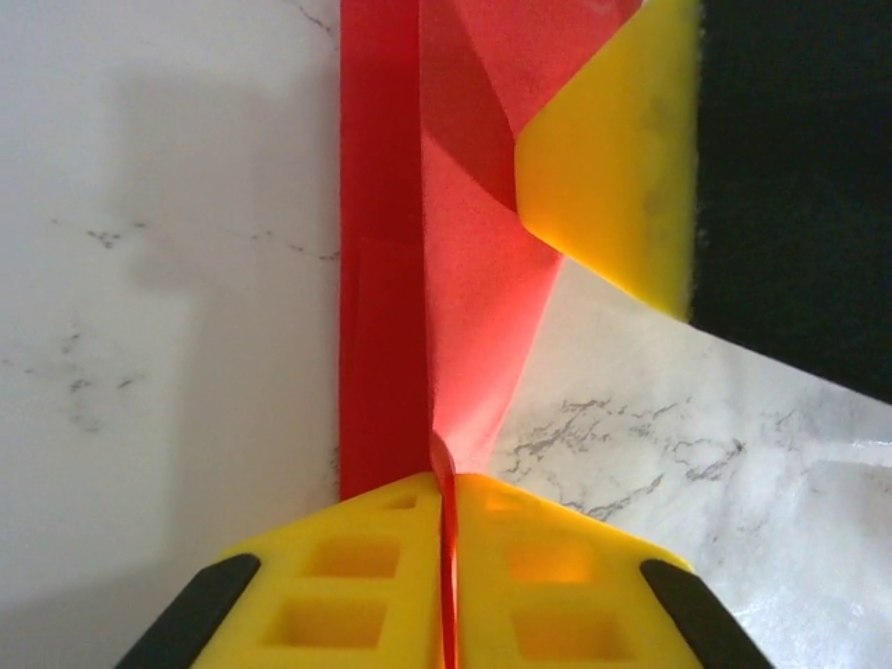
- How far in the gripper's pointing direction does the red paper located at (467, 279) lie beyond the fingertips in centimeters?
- 2.3 centimeters
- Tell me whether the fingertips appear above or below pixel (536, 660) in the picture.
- Above
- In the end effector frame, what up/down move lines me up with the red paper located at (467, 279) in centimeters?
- Up: 3.2 centimeters
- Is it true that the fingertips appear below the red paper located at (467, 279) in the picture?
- Yes
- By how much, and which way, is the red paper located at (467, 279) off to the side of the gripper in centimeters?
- Right: 0.3 centimeters
